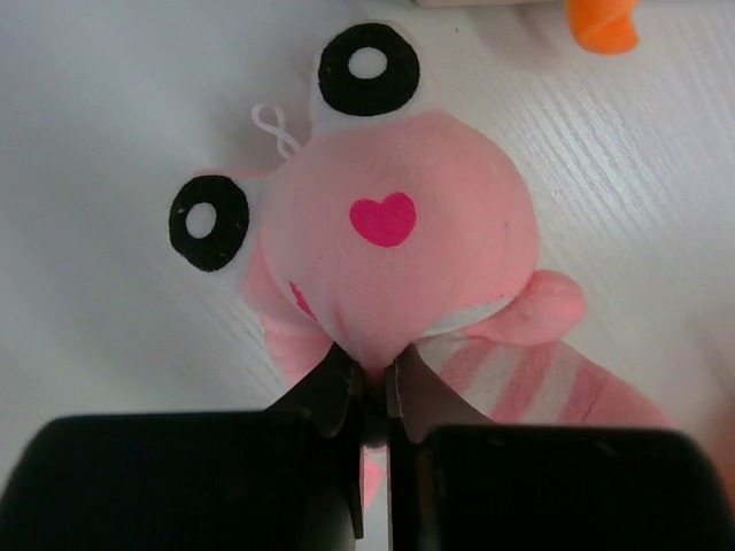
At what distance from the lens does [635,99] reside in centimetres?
17.3

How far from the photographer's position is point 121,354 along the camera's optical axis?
19.1 cm

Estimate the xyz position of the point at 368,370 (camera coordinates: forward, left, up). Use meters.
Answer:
(0.103, 0.001, -0.021)

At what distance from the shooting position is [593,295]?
0.196 m

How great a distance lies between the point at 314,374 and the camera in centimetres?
9.7

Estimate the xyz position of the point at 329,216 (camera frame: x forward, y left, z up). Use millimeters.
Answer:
(106, 10, 14)

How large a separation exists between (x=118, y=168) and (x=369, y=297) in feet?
0.413

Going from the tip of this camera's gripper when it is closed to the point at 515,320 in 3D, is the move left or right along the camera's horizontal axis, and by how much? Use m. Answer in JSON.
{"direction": "right", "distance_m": 0.046}

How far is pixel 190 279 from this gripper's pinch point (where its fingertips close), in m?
0.086

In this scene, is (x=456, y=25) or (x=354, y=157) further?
(x=456, y=25)

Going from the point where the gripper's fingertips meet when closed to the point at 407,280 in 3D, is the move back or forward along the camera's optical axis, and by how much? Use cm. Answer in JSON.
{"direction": "back", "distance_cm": 4.4}

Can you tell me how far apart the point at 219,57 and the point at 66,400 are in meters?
0.160

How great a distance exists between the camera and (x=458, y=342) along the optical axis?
0.482 ft

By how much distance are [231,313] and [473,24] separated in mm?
147

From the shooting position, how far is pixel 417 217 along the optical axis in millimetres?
105

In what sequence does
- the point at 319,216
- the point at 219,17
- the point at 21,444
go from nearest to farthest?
the point at 319,216 < the point at 219,17 < the point at 21,444

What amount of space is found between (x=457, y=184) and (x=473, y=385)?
66 mm

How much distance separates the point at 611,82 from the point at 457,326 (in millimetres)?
119

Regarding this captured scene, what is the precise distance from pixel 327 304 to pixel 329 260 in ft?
0.035

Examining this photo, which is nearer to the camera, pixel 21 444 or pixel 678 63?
pixel 678 63

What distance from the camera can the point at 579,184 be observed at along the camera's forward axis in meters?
0.182

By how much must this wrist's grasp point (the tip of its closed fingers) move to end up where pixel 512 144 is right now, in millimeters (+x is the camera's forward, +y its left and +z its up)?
(26, -54, 71)

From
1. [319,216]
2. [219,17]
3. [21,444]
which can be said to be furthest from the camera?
[21,444]

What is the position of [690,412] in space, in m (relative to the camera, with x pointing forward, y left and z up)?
(0.216, -0.155, -0.066)

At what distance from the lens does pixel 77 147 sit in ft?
0.550

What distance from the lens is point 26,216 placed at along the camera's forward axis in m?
0.174
